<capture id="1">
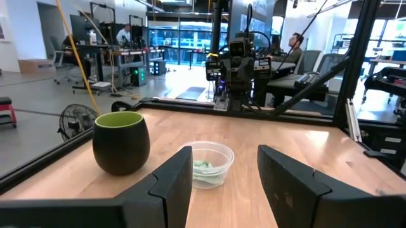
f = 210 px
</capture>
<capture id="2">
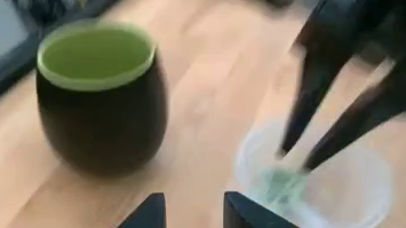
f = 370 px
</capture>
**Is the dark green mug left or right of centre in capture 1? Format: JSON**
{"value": "left"}

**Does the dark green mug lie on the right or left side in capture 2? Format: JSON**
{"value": "left"}

